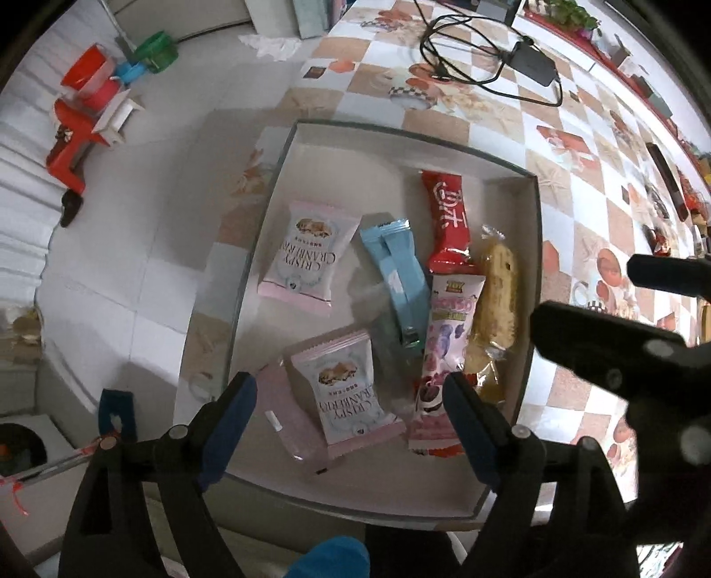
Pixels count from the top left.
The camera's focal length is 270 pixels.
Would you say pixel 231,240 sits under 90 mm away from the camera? no
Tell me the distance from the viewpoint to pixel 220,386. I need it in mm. approximately 204 mm
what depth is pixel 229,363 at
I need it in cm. approximately 17.2 cm
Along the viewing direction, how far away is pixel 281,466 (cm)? approximately 19.3 cm
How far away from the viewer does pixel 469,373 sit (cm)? approximately 17.9 cm
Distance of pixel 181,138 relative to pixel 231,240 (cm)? approximately 115.3 cm
